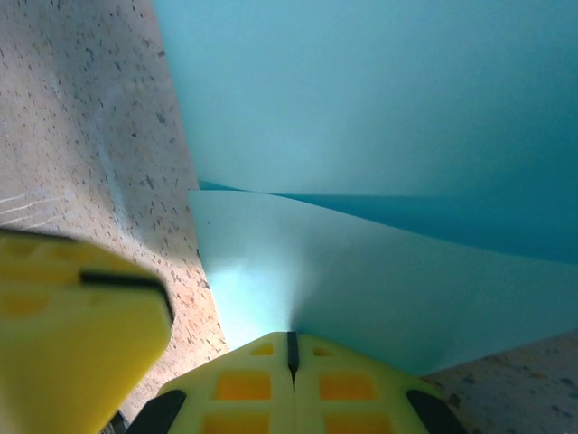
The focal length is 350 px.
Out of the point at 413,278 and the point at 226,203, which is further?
the point at 226,203

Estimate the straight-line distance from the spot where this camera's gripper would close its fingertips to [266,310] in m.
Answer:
0.014

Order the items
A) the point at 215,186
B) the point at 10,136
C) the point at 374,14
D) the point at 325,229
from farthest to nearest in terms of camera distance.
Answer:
the point at 10,136 → the point at 215,186 → the point at 325,229 → the point at 374,14

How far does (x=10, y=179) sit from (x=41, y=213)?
0.068 meters

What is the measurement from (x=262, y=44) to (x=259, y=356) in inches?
2.50

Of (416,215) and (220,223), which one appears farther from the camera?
(220,223)

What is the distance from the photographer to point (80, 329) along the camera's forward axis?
69mm

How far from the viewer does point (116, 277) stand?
0.300ft

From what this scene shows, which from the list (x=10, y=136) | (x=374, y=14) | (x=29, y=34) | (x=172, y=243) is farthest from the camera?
(x=10, y=136)

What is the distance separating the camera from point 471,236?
0.177ft

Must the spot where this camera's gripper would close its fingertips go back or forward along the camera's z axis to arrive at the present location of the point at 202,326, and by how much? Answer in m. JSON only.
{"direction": "forward", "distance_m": 0.039}

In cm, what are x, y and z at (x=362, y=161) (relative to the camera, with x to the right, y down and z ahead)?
(1.3, -1.0, 6.2)

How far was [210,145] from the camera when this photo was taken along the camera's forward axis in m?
0.089

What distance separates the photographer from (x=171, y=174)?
107 mm

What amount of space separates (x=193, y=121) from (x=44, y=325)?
5.6cm

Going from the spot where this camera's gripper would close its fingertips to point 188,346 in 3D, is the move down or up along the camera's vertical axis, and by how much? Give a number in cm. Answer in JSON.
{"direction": "down", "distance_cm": 1.9}

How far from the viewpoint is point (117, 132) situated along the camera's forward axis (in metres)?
0.122

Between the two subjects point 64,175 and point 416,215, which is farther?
point 64,175

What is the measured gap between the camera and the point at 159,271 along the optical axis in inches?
5.56

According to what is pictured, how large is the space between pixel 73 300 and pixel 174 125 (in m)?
0.051

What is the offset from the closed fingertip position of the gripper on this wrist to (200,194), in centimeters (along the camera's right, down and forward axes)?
(-2.6, -4.2, 0.6)

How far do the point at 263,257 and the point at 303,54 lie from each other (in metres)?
0.049

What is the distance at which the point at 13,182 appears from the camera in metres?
0.277

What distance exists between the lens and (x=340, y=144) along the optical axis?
2.51 inches

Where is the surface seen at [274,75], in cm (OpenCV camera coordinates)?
(-0.3, -2.8, 6.8)

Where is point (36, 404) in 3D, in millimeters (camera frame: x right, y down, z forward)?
(-45, 33, 62)

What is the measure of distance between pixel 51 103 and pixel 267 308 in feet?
0.460
